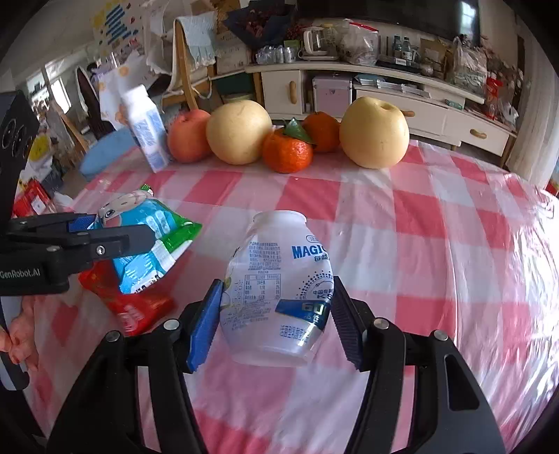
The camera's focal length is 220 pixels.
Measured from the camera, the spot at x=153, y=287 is 6.2 in away.
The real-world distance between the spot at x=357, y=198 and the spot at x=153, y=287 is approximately 7.9 in.
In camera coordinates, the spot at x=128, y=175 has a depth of 11.9 in.
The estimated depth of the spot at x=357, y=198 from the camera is 7.6 in.
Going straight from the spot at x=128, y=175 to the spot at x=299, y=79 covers 42.6 in.
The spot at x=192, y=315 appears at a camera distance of 3.2 in.
